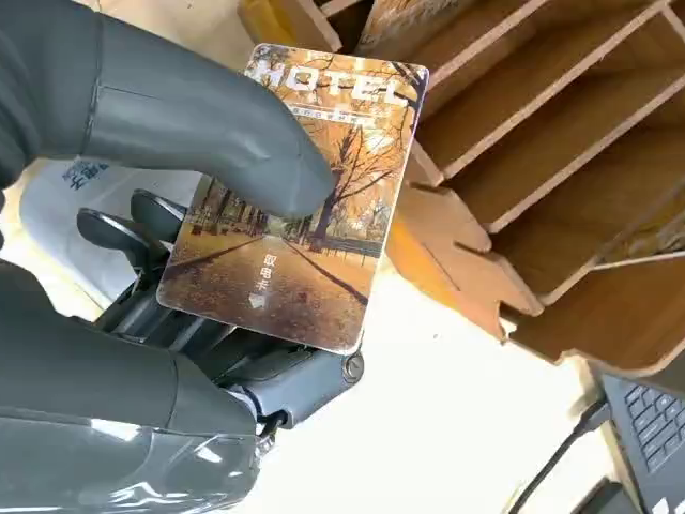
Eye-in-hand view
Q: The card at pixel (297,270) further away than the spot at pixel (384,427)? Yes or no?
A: no
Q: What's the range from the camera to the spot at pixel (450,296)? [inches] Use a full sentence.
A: In camera coordinates, the spot at pixel (450,296) has a depth of 8.6 inches.
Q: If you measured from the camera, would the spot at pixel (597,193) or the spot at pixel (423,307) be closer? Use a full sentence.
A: In the depth comparison of the spot at pixel (597,193) and the spot at pixel (423,307), the closer one is the spot at pixel (597,193).
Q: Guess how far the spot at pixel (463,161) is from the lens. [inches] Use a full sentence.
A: The camera depth at the spot at pixel (463,161) is 6.0 inches.
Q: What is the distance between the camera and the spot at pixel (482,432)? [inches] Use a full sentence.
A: The range from the camera to the spot at pixel (482,432) is 13.4 inches.
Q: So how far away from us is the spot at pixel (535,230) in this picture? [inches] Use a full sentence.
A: The spot at pixel (535,230) lies at roughly 7.2 inches from the camera.
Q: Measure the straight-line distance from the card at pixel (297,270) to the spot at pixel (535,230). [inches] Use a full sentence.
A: Measured point to point, the card at pixel (297,270) and the spot at pixel (535,230) are 4.2 inches apart.
